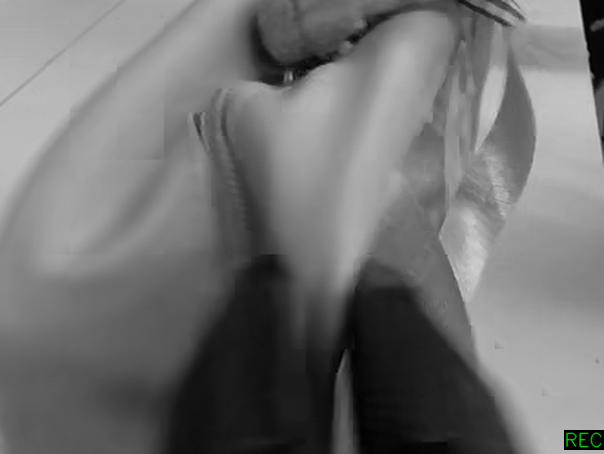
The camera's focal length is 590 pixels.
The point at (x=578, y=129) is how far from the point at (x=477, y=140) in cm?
22.2
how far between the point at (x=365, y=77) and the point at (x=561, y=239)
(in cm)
22.4
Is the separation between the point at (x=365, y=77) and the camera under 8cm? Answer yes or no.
No.
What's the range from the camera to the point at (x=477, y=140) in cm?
19.8
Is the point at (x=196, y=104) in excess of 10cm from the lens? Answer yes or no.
Yes.
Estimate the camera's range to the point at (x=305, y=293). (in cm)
8.5
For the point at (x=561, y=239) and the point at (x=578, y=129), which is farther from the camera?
point at (x=578, y=129)
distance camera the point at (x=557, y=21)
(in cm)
50.5
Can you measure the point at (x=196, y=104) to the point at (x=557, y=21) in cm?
46.9
